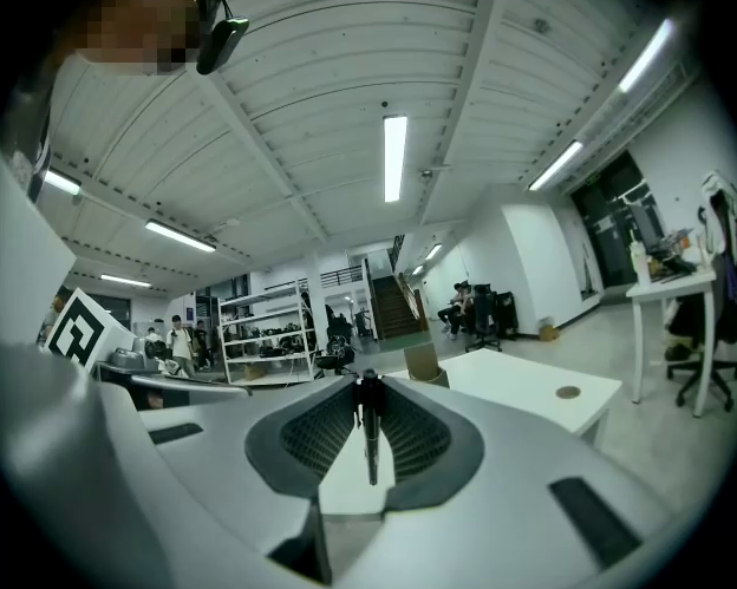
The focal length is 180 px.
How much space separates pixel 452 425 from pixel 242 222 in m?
3.42

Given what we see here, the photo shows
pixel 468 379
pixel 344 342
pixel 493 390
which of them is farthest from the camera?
pixel 344 342

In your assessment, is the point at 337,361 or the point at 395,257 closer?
the point at 337,361

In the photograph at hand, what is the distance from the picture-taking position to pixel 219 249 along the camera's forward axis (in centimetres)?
275.0

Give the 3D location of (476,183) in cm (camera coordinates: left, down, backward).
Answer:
(-190.2, -194.3, -253.7)

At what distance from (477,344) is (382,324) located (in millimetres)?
2274

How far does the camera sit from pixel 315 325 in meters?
3.39

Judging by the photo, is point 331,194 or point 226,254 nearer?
point 331,194

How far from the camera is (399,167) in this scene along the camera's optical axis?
162.7cm

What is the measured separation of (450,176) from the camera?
7.715 ft

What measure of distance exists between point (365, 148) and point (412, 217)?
2061mm

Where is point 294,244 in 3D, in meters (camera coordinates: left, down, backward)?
(1.607, -1.078, -3.631)

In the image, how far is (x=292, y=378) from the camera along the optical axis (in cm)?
291.8

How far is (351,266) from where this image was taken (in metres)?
4.73

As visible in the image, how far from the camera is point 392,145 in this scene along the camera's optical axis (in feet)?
4.41

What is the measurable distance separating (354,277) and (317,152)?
322.9 centimetres

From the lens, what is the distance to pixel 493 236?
2946 millimetres

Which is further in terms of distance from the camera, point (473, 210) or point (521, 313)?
point (473, 210)

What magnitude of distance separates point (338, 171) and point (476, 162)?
204.6 centimetres

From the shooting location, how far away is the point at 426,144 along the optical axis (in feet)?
5.71

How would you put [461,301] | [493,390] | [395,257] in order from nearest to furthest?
[493,390], [461,301], [395,257]

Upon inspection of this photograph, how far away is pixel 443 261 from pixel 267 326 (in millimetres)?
4951

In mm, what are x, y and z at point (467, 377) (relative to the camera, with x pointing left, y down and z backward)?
(-322, 272, -512)
